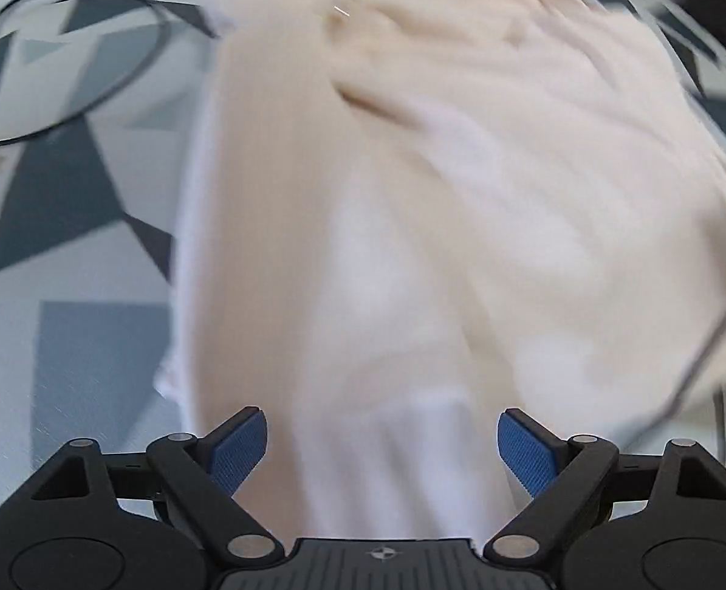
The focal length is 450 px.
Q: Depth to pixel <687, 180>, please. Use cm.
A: 26.6
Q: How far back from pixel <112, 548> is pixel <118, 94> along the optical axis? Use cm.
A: 22.9
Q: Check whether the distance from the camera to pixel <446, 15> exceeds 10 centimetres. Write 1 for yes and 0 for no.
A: 1
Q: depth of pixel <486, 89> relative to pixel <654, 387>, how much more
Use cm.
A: 7.7
